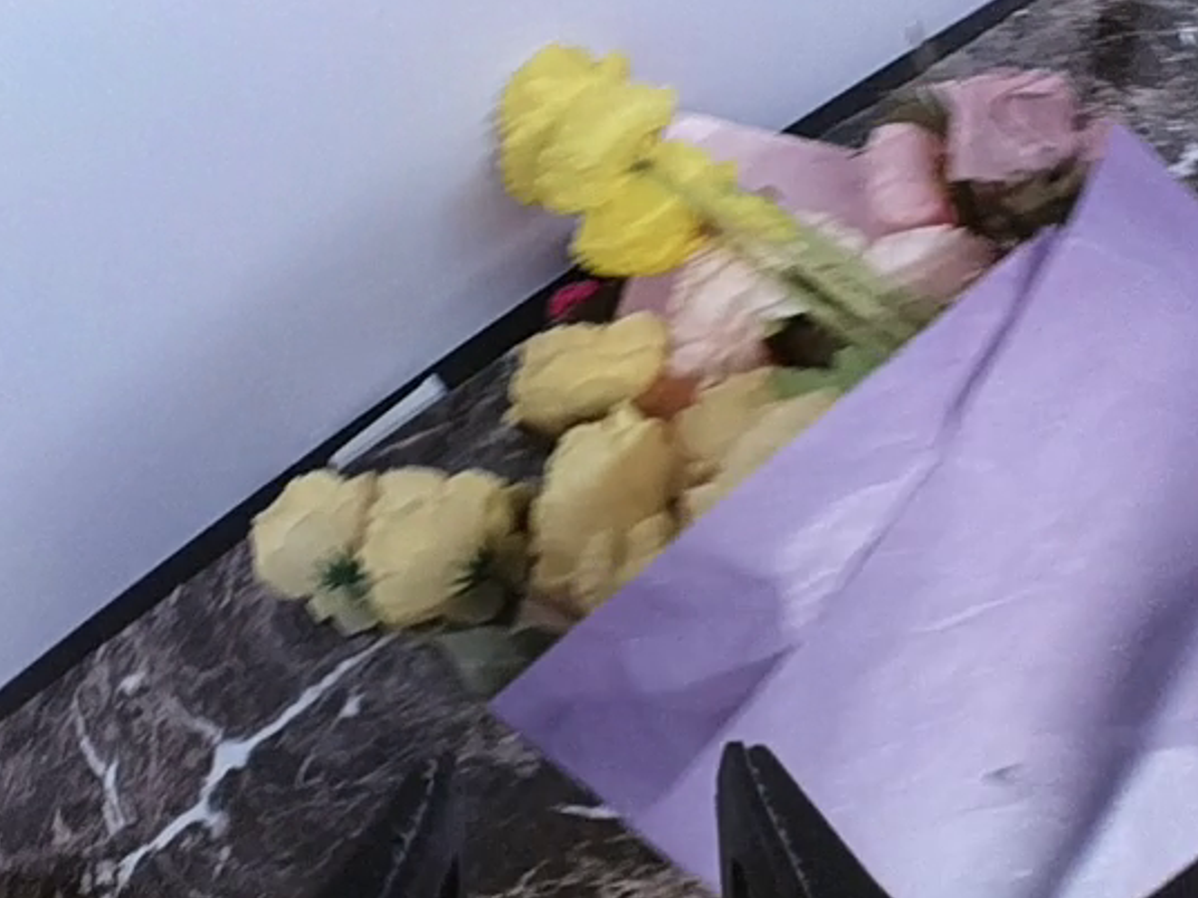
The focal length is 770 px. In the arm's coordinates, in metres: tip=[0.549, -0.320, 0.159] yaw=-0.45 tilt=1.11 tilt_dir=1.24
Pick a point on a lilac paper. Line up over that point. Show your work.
Lilac paper: pixel (1004, 604)
Spot straight below the gripper: (668, 824)
Error right in the picture ≈ 0.075 m
Error up in the picture ≈ 0.033 m
Picture right, in the arm's axes = (cos(yaw), sin(yaw)) = (cos(-0.45), sin(-0.45)) = (0.900, -0.435)
Picture up, in the arm's axes = (-sin(yaw), cos(yaw)) = (0.435, 0.900)
Move = error right * picture right + error up * picture up = 0.075 * (0.900, -0.435) + 0.033 * (0.435, 0.900) = (0.082, -0.003) m
Target = tip + move = (0.549, -0.320) + (0.082, -0.003) = (0.631, -0.323) m
Length of the move = sqrt(0.082^2 + (-0.003)^2) = 0.082 m
Already lined up (within 0.02 m)? 0.082 >= 0.02, so no
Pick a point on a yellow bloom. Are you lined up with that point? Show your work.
Yellow bloom: pixel (642, 231)
Spot straight below the gripper: (668, 824)
Error right in the picture ≈ 0.005 m (measured in the arm's xy plane; from this camera angle, the point appears left of the landing spot)
Error up in the picture ≈ 0.168 m
Picture right, in the arm's axes = (cos(yaw), sin(yaw)) = (cos(-0.45), sin(-0.45)) = (0.900, -0.435)
Picture up, in the arm's axes = (-sin(yaw), cos(yaw)) = (0.435, 0.900)
Move = error right * picture right + error up * picture up = 0.005 * (0.900, -0.435) + 0.168 * (0.435, 0.900) = (0.078, 0.149) m
Target = tip + move = (0.549, -0.320) + (0.078, 0.149) = (0.627, -0.171) m
Length of the move = sqrt(0.078^2 + 0.149^2) = 0.168 m
Lined up (within 0.02 m)? 0.168 >= 0.02, so no
